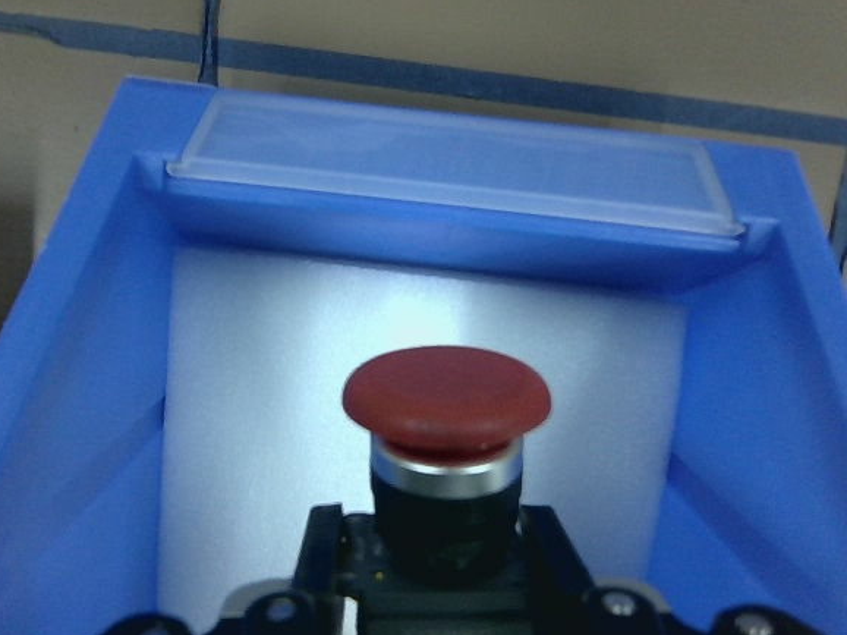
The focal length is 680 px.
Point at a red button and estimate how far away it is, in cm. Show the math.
Pixel: (444, 404)
Edge pixels: (343, 404), (550, 404)
Size in the image = 550 - 343 = 207 px
True size ~ 4.0 cm
Distance = focal length * true size / size in the image = 680 * 4.0 / 207 = 13.1 cm
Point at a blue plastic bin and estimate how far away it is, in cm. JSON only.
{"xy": [37, 514], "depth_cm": 15.2}
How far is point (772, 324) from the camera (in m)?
0.185
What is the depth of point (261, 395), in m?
0.231
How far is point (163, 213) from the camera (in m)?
0.200
